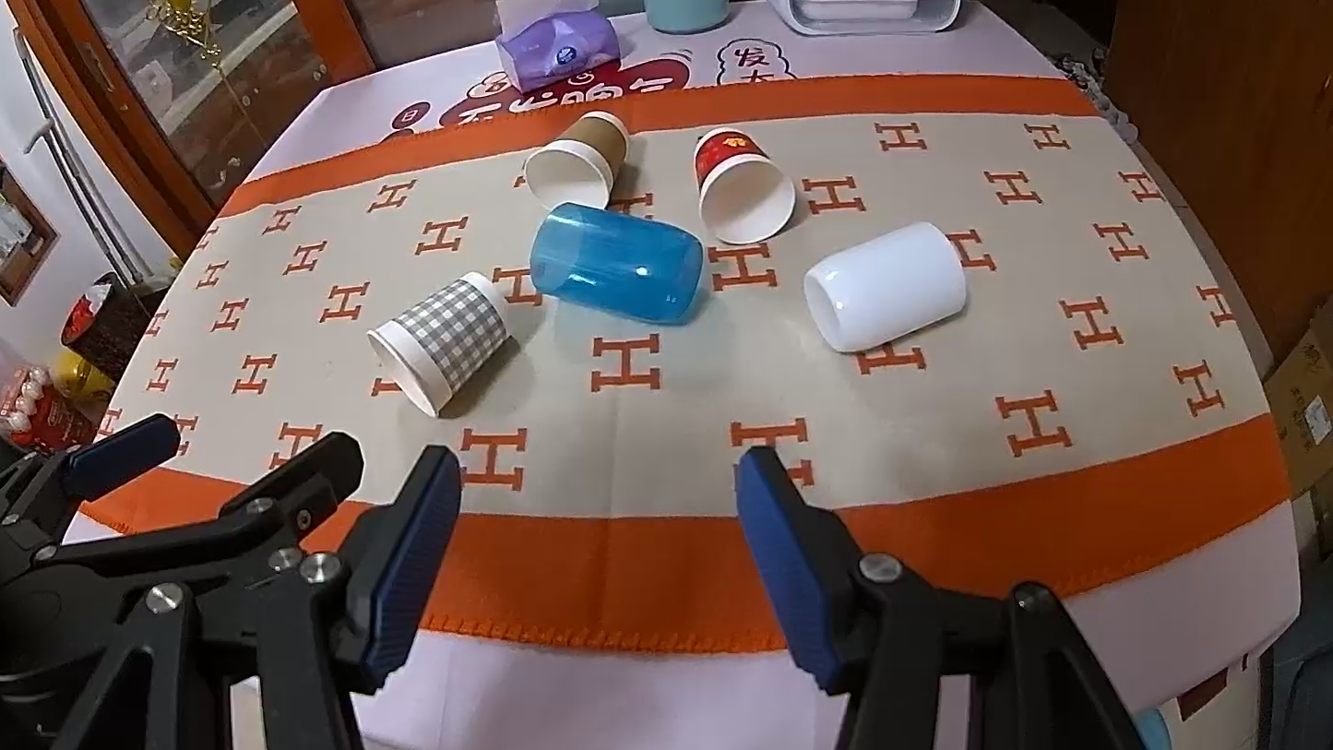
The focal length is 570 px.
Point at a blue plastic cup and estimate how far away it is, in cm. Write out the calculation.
Pixel: (613, 262)
Edge pixels: (533, 245), (698, 282)
Size in the image = √((698 - 533)² + (282 - 245)²) = 169 px
Actual size ≈ 11.3 cm
Depth = focal length × actual size / size in the image = 570 × 11.3 / 169 = 38.1 cm
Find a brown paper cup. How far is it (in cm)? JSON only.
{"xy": [577, 166], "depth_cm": 44.5}
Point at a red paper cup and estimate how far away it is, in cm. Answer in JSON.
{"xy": [746, 200], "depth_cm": 39.9}
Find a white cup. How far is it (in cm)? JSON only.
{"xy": [874, 291], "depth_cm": 30.3}
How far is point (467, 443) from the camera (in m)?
0.36
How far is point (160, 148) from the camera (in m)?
1.06
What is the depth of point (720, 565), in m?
0.27
